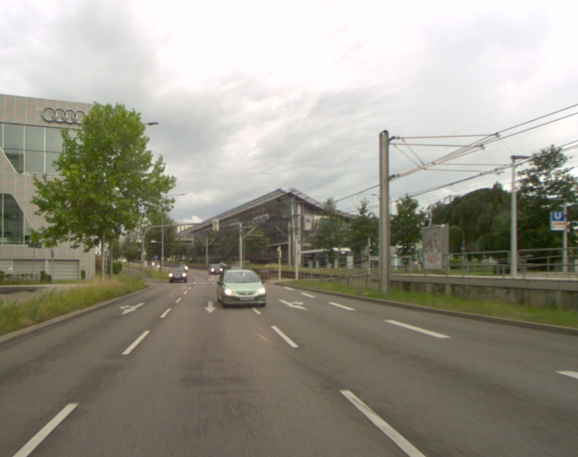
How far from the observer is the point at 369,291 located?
70.4 ft

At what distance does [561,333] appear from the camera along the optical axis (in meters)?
10.4

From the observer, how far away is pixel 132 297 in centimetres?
2349

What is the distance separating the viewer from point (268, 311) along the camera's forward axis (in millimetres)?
15602

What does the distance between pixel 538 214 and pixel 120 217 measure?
3617 centimetres

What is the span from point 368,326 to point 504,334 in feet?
9.98

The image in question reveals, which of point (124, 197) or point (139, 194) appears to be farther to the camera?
point (124, 197)

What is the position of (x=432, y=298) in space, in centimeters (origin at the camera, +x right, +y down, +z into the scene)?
(535, 282, 1810)

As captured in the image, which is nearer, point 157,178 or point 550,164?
point 157,178

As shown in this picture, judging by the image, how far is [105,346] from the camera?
8.82 meters

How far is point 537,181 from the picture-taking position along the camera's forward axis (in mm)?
43037

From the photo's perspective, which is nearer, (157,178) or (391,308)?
(391,308)

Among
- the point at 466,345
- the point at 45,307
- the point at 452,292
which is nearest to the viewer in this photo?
the point at 466,345

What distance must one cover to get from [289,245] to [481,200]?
2592 centimetres

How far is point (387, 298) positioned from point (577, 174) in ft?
101

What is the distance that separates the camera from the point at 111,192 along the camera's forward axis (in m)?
21.3

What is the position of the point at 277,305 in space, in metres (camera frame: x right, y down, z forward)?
(-0.62, 3.21, 17.58)

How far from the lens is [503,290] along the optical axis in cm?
1568

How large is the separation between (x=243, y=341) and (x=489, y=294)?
10.2 meters

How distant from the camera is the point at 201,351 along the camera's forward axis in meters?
8.36

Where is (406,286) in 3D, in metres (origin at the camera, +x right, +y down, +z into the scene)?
(5.13, 2.77, 21.09)

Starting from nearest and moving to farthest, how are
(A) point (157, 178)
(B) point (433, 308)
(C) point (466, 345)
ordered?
(C) point (466, 345) → (B) point (433, 308) → (A) point (157, 178)

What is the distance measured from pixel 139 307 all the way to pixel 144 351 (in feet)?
31.4
